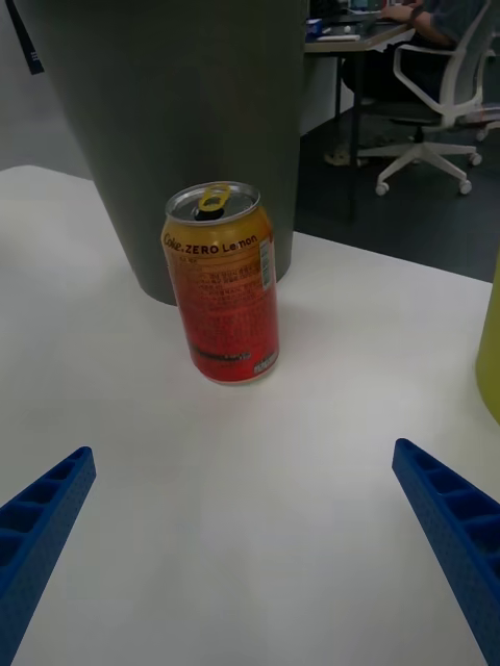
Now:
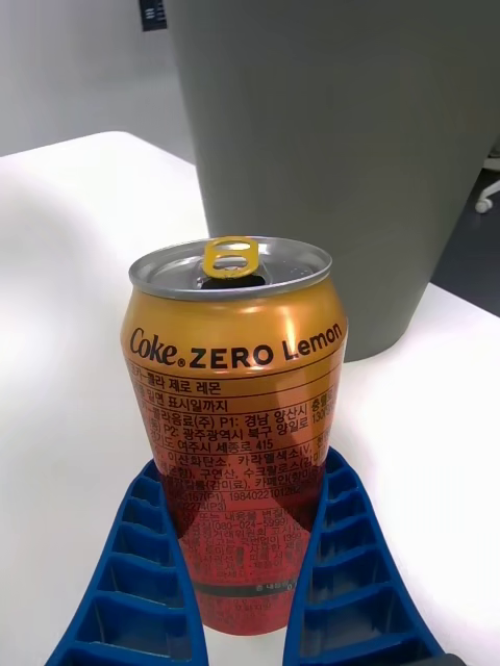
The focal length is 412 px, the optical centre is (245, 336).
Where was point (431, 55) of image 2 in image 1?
[225, 48]
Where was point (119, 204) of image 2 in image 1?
[35, 223]
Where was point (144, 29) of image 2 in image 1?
[32, 73]
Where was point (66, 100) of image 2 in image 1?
out of view
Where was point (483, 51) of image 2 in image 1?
[260, 42]
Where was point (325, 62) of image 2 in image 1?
[155, 62]
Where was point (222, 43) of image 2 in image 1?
[81, 58]
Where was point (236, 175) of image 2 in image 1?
[117, 158]
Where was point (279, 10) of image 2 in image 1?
[113, 30]
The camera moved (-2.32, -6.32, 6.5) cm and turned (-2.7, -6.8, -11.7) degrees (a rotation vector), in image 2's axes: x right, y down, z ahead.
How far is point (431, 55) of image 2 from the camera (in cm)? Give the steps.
Match in image 1: (225, 48)
Lens distortion: too large to triangulate
Estimated depth ≈ 15.9 cm
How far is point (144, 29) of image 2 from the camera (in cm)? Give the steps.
Match in image 1: (32, 73)
Lens distortion: too large to triangulate
Estimated depth ≈ 113.7 cm
